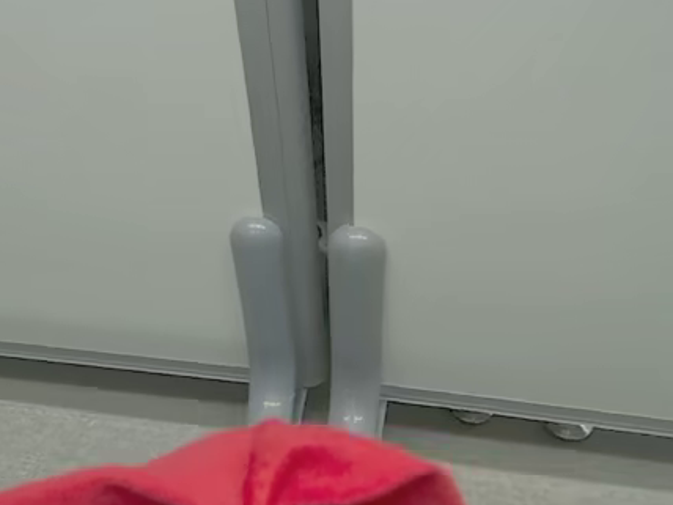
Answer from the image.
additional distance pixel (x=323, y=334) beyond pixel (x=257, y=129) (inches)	5
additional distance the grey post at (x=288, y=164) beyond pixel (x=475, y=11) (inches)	3
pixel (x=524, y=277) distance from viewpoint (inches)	21
